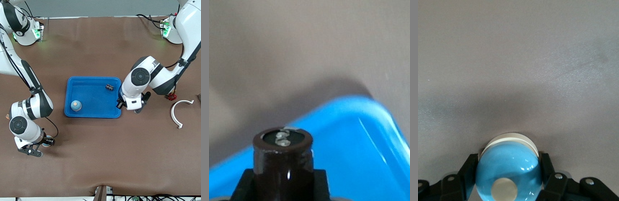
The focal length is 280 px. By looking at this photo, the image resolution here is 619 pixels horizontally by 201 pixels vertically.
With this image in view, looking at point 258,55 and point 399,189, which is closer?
point 258,55

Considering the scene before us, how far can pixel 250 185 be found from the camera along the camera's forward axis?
0.466 feet

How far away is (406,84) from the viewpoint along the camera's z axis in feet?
0.79

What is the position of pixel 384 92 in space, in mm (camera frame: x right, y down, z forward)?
(64, -7, 242)

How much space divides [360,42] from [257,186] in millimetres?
144

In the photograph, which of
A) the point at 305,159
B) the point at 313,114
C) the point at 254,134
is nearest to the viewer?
the point at 305,159

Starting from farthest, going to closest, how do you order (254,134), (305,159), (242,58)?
(254,134) → (242,58) → (305,159)

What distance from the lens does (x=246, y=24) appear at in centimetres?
22.4

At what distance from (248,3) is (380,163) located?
0.591 ft

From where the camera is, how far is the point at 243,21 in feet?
0.73

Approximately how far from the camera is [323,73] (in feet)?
0.78

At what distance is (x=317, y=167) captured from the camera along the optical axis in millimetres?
259

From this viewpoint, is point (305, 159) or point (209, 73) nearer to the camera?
point (305, 159)

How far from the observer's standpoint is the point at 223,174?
22.7 centimetres

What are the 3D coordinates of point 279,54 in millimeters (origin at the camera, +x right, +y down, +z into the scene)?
(-25, -39, 232)

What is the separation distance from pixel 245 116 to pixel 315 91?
0.220ft

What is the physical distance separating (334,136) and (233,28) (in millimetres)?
126

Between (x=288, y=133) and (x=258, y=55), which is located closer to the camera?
(x=288, y=133)

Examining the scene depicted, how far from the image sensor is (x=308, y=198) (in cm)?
14.1

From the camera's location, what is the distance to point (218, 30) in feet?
0.74

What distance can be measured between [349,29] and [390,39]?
0.04m

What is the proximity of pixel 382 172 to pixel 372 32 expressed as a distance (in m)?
0.13

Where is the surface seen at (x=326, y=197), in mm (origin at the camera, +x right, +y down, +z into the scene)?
(8, 45, 131)
